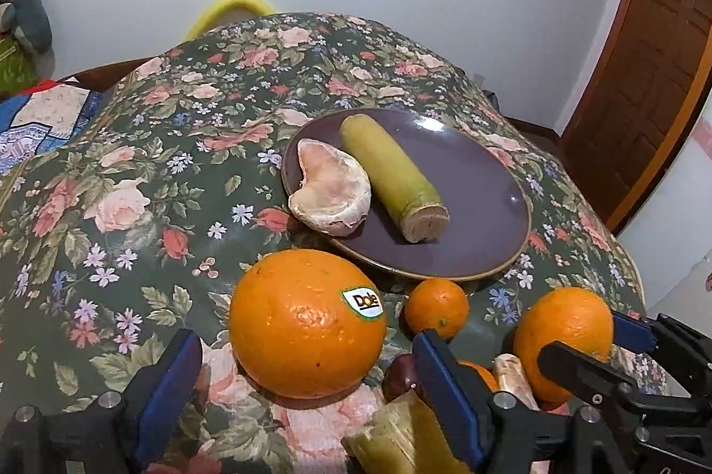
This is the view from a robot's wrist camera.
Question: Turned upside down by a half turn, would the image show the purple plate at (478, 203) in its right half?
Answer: no

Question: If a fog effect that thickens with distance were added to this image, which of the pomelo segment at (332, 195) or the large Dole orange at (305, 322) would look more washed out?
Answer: the pomelo segment

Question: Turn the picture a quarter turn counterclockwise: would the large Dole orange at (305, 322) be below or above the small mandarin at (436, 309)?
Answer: below

